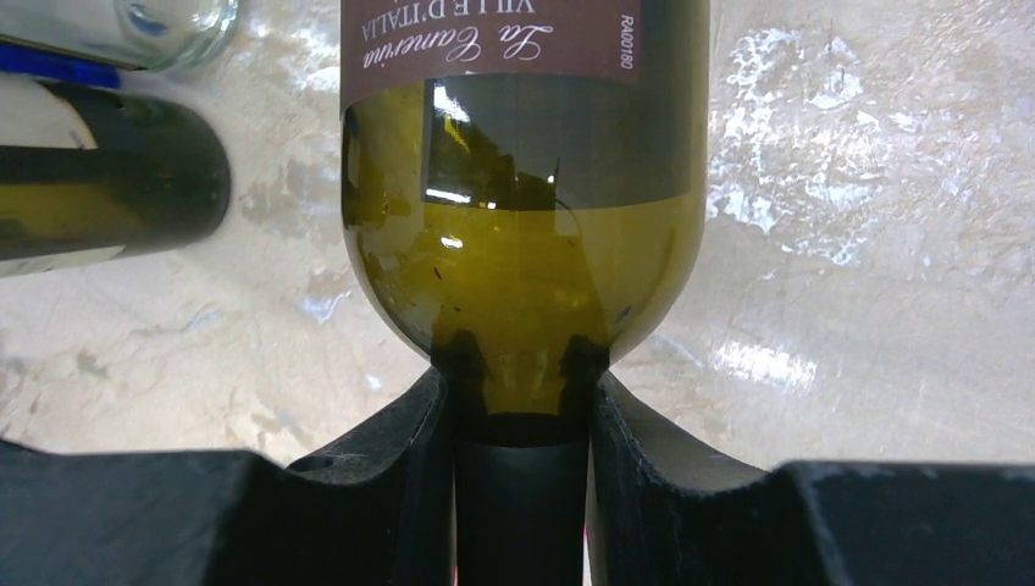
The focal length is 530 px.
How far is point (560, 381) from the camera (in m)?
0.10
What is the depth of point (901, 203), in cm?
20.0
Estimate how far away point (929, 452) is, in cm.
21.8
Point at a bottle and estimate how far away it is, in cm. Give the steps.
Position in the image: (112, 158)
Endpoints: (115, 93), (115, 256)
Apparent size = 256 − 93 = 163 px
Physical size ≈ 6.7 cm
Distance from the camera = focal length × physical size / apparent size = 530 × 6.7 / 163 = 21.8 cm
